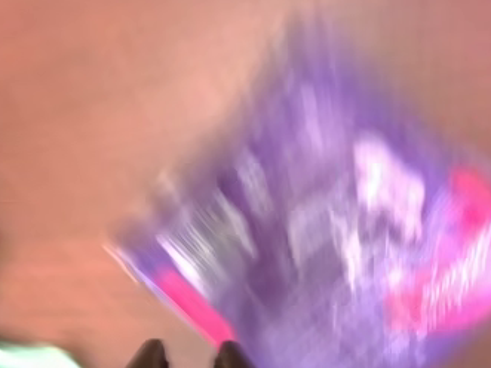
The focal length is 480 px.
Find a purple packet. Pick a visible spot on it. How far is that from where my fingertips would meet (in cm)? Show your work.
Where the fingertips would meet: pixel (187, 367), depth ≈ 9.5 cm
Purple packet: pixel (306, 288), depth ≈ 22.0 cm
Ahead = object depth − fingertip depth = 22.0 − 9.5 = 12.5 cm
Right of the fingertips ≈ 5.4 cm
Down from the fingertips ≈ 1.0 cm
Distance = √(ahead² + right² + down²) = √(12.5² + 5.4² + 1.0²) = 13.7 cm
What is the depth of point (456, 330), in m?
0.227
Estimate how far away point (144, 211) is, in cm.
25.0
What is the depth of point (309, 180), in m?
0.219
